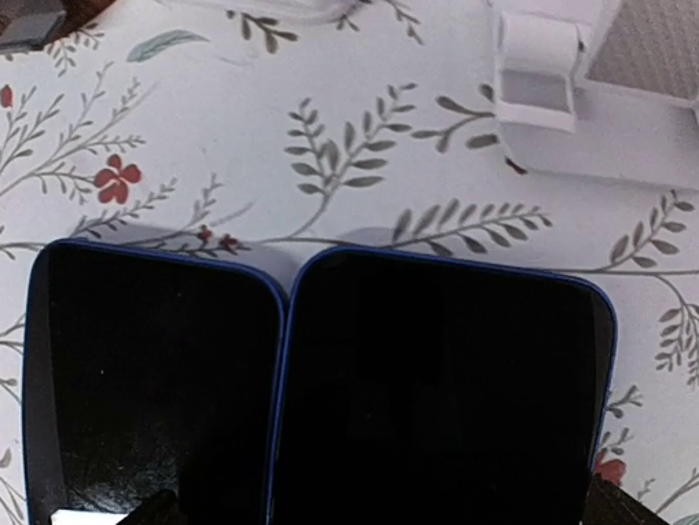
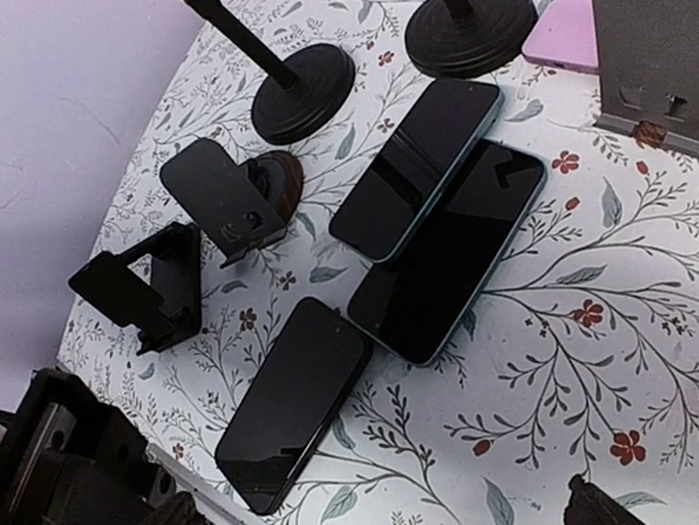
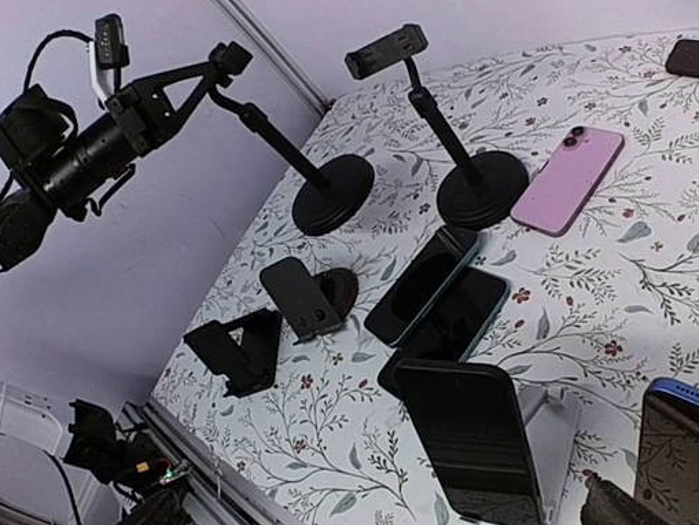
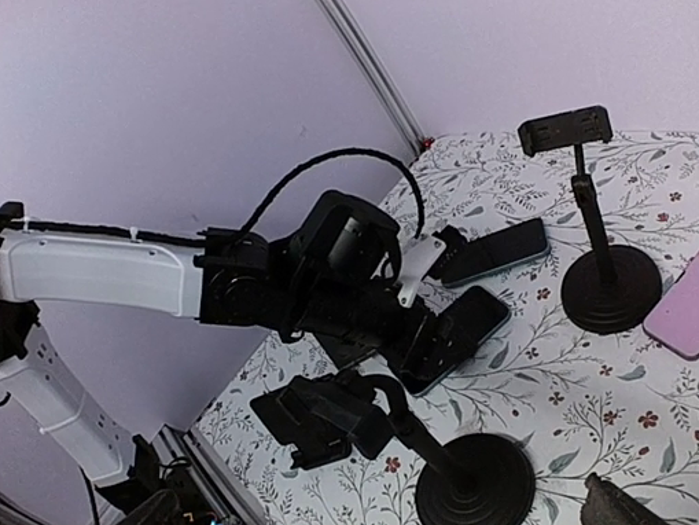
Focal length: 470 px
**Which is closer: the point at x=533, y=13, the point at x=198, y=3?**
point at x=533, y=13

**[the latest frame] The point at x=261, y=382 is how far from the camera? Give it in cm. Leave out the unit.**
66.6

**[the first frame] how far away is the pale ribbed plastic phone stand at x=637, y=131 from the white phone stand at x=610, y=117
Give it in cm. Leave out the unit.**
0.7

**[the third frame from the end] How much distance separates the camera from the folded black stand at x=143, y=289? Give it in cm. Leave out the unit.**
35.4

